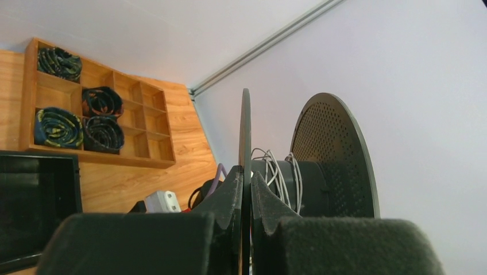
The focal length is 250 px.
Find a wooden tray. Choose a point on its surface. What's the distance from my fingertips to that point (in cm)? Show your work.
Where the fingertips would meet: at (246, 170), depth ≈ 14.9 cm
Wooden tray: at (47, 91), depth ≈ 54.6 cm
Ahead = object depth - fingertip depth = 54.6 - 14.9 = 39.7 cm
Right of the fingertips ≈ -44.5 cm
Down from the fingertips ≈ -12.7 cm
Distance = √(ahead² + right² + down²) = √(39.7² + (-44.5)² + (-12.7)²) = 61.0 cm
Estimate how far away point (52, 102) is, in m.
0.544
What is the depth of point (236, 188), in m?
0.105
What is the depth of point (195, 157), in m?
0.886
